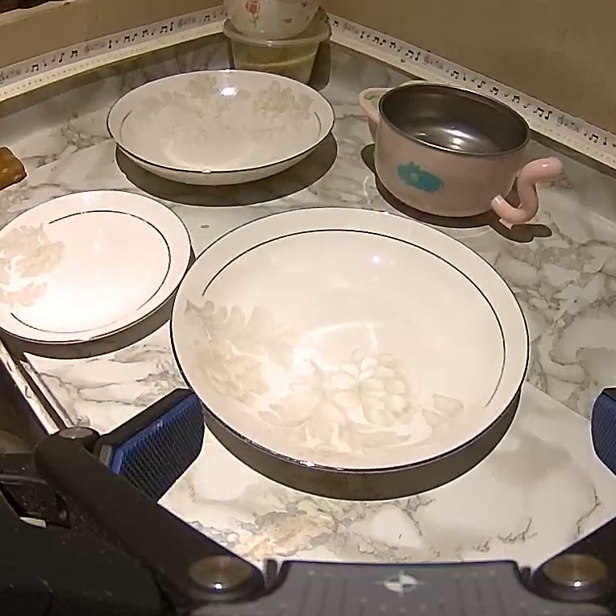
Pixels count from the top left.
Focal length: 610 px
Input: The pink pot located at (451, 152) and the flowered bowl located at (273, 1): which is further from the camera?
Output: the flowered bowl
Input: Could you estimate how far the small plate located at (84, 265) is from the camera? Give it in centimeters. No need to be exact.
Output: around 38 centimeters
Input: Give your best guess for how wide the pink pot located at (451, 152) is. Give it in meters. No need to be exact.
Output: around 0.14 meters
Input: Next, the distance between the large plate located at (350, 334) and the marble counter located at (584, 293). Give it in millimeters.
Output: around 186 millimeters
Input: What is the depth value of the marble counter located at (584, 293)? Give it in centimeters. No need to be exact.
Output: around 44 centimeters
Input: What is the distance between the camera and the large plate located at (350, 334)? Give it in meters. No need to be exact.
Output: around 0.37 meters
